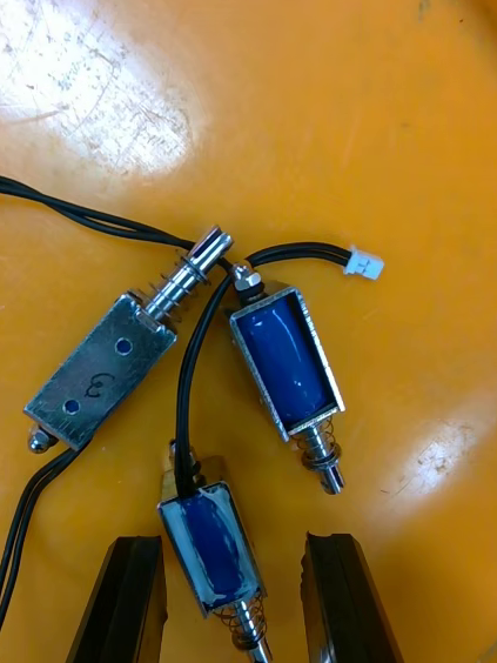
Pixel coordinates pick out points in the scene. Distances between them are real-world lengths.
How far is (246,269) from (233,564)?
60 mm

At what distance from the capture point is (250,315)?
0.300ft

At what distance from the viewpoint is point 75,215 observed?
0.094 m

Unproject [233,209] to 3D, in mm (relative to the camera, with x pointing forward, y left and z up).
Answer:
(101, 3, 27)

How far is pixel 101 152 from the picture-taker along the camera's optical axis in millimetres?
94

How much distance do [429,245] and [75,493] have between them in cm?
10.2

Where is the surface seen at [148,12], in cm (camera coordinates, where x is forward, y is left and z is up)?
(9.1, 2.0, 6.4)

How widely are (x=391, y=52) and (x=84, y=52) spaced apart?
0.214 feet

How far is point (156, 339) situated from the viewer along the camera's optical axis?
0.287 feet

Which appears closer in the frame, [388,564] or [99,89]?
[99,89]

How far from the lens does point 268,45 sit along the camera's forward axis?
3.77 inches

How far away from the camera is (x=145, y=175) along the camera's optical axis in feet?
0.315

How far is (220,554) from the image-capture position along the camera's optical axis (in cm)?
9.2

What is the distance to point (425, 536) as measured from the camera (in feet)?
0.412

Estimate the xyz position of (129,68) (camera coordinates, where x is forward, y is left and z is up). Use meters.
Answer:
(0.092, 0.024, 0.053)

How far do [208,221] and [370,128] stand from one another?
0.042 metres

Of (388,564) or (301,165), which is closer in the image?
(301,165)

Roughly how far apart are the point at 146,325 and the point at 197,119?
0.045 m

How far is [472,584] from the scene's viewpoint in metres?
0.132

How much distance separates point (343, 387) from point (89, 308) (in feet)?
0.203

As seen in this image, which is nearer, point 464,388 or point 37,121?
point 37,121
